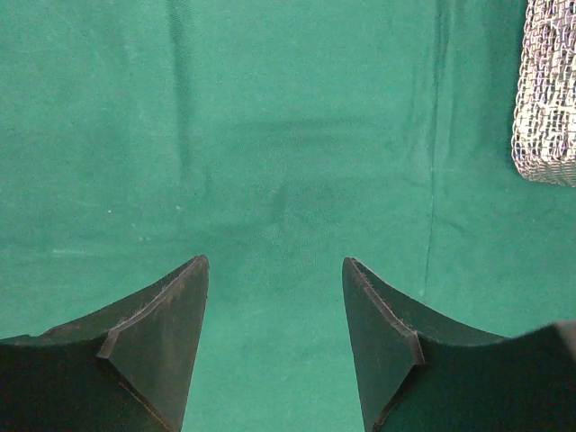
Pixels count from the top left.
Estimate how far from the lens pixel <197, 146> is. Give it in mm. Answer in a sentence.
Pixel <197, 146> sits 226mm from the camera.
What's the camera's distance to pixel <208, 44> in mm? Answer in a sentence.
Pixel <208, 44> has a depth from the camera of 216mm.
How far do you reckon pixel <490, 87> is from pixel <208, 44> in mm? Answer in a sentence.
Pixel <490, 87> and pixel <208, 44> are 203mm apart.
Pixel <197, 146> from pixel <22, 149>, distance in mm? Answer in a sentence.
The estimated distance from pixel <22, 149> to pixel <197, 146> is 102mm.
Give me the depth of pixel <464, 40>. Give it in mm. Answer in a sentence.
Along the camera's viewing axis, pixel <464, 40> is 247mm out.
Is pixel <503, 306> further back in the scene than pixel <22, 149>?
Yes.
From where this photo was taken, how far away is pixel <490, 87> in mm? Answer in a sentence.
Along the camera's viewing axis, pixel <490, 87> is 257mm out.
